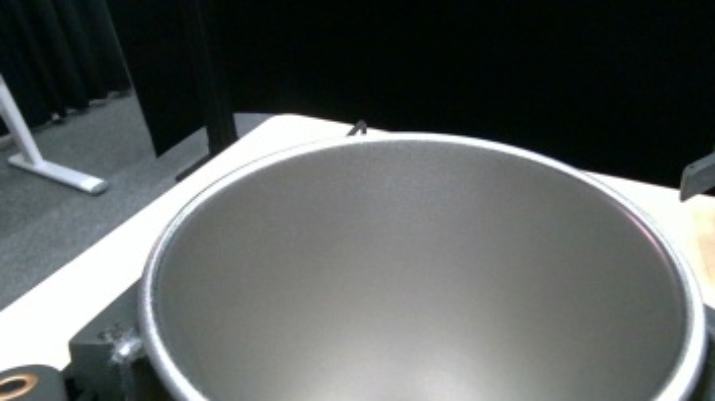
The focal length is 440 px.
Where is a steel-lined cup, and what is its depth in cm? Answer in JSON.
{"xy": [424, 312], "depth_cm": 11.2}
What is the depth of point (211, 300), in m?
0.08
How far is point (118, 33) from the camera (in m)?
1.20
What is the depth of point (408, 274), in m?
0.11
